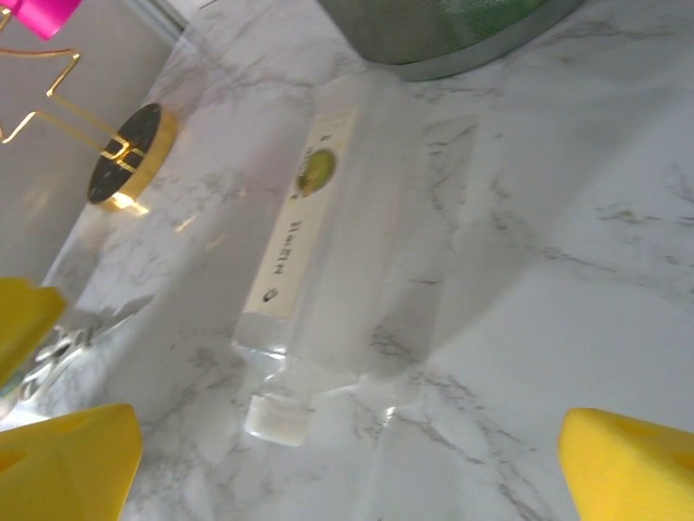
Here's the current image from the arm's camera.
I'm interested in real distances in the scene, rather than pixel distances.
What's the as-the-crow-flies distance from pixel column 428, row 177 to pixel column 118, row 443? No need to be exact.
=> ~9 inches
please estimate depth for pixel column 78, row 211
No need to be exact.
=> Roughly 26 inches.
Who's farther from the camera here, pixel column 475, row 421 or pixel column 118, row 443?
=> The farther one is pixel column 475, row 421.
